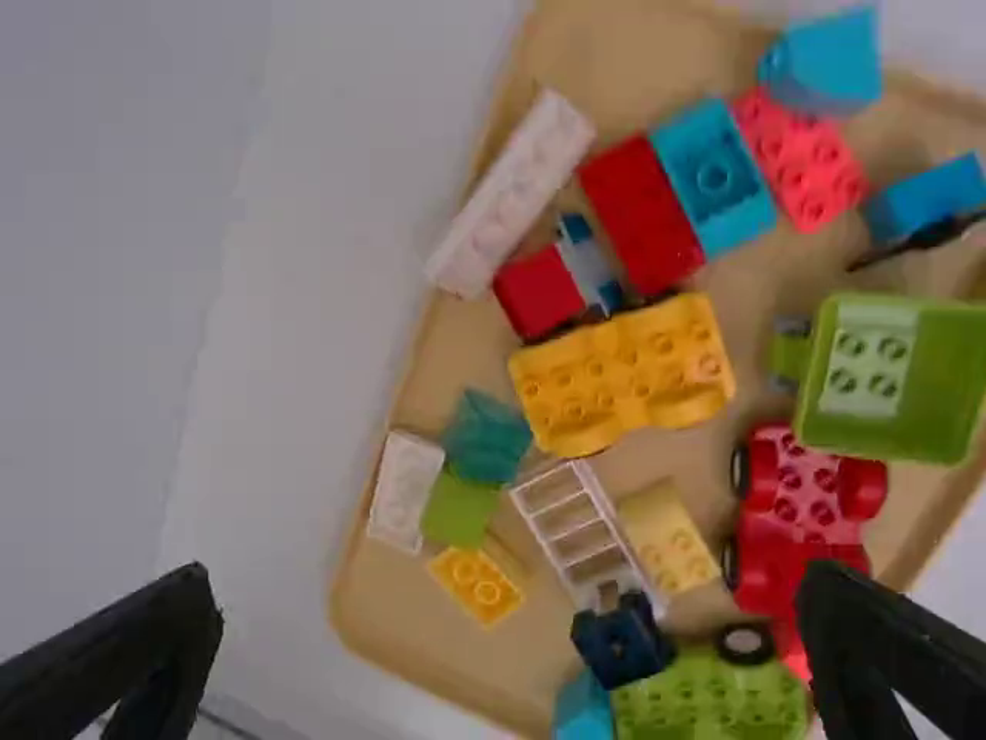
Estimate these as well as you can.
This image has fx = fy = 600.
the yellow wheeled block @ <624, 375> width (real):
0.052 meters.
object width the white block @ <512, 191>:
0.030 meters.
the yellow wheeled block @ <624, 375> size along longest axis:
0.095 meters.
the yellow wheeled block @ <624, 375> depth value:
0.275 meters.
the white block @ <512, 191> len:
0.099 meters.
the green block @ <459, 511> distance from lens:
0.311 meters.
